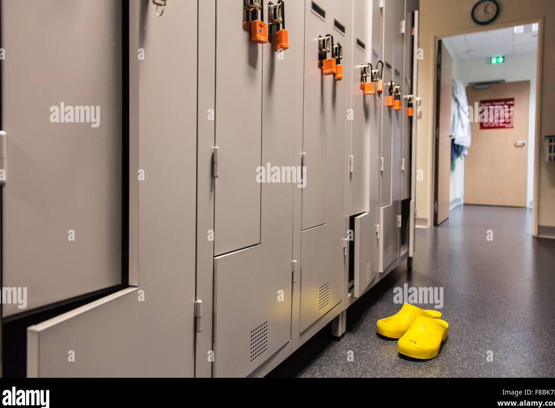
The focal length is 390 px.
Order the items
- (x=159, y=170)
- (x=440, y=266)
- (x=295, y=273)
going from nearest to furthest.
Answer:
1. (x=159, y=170)
2. (x=295, y=273)
3. (x=440, y=266)

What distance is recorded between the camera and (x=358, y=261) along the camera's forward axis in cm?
201

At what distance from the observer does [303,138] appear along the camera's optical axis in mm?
1485

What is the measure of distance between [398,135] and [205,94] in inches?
83.7

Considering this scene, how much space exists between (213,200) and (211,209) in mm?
27

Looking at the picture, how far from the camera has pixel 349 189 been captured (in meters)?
1.94

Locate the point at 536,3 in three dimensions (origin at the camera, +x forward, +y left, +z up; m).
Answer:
(4.46, -3.04, 2.36)

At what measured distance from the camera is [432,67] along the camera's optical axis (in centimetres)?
514

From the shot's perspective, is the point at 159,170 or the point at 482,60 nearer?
the point at 159,170

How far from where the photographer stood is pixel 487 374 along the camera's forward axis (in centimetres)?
153

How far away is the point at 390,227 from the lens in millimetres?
2619

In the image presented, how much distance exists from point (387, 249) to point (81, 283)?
212 cm

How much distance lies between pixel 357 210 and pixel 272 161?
94cm

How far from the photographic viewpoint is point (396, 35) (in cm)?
262

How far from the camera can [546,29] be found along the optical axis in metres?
4.42

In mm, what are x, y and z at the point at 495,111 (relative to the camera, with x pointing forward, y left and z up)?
(7880, -4494, 1915)

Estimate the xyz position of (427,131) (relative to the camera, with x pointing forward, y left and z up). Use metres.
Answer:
(5.21, -2.04, 0.98)

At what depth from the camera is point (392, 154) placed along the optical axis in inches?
104

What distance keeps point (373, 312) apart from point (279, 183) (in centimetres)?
130

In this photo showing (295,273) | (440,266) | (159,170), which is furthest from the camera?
(440,266)

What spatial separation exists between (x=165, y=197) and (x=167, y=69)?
283mm
